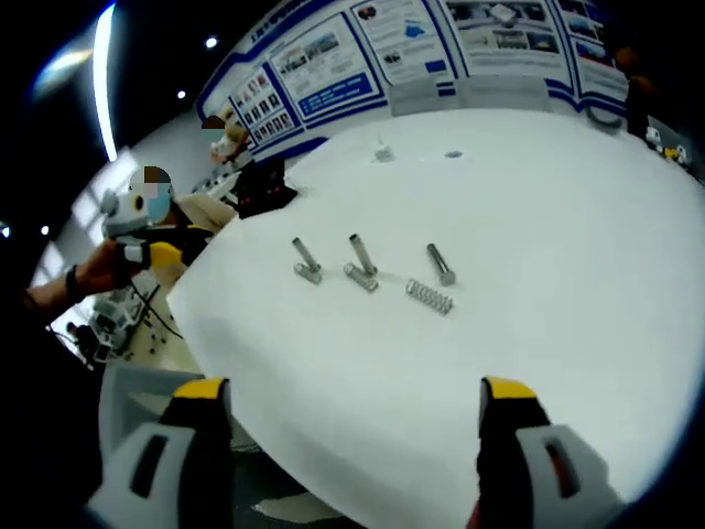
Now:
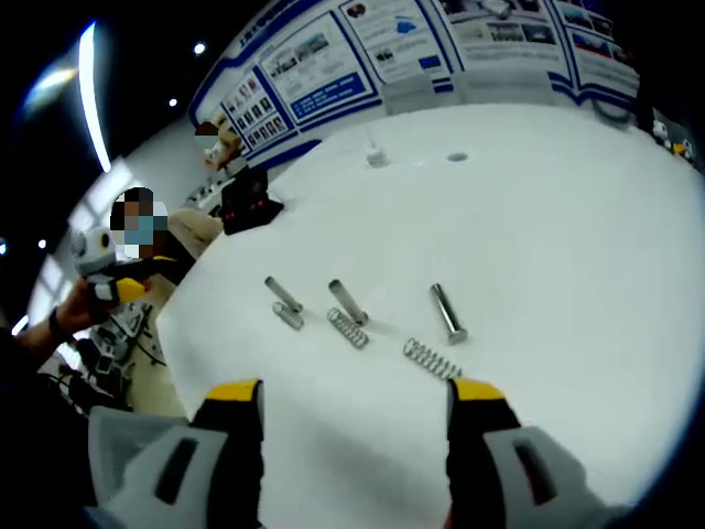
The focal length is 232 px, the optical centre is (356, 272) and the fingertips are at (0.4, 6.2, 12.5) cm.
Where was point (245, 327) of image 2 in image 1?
[265, 291]
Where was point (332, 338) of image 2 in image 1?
[347, 287]
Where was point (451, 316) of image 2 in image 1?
[443, 264]
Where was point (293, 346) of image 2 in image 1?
[312, 298]
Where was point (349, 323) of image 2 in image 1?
[362, 274]
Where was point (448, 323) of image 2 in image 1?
[441, 269]
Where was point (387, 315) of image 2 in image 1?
[392, 269]
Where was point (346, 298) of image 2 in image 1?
[362, 250]
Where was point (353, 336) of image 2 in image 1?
[365, 283]
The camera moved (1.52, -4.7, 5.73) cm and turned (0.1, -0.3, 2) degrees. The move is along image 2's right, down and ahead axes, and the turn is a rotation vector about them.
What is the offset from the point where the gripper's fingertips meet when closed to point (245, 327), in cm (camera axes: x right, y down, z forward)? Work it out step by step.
In image 1: (265, 291)
Lens distortion: too large to triangulate
Depth ~ 29.4 cm
Right of the camera ~ -15.7 cm
Down from the camera ~ 7.8 cm
From the fingertips = (right, down, depth) - fingertips = (-15.7, 7.8, 29.4) - (0.4, 6.2, 12.5) = (-16.1, 1.6, 16.9) cm
Between the fingers? no
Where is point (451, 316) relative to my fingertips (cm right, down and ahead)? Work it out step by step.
In image 1: (443, 264)
Lens distortion: too large to triangulate
Depth ~ 18.0 cm
Right of the camera ~ 7.9 cm
Down from the camera ~ 3.7 cm
From the fingertips = (right, down, depth) - fingertips = (7.9, 3.7, 18.0) - (0.4, 6.2, 12.5) = (7.5, -2.5, 5.5) cm
Between the fingers? no
